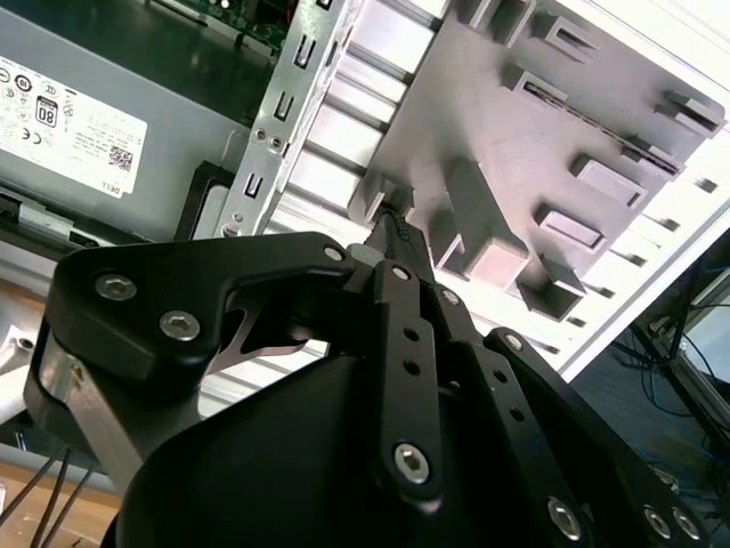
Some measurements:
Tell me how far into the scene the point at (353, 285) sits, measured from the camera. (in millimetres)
117
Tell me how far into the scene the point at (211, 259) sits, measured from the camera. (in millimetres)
95
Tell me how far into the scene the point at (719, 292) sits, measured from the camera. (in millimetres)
1222
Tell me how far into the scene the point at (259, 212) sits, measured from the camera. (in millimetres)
205
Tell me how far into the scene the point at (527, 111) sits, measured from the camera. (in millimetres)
332
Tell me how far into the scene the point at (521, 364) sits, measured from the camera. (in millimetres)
113
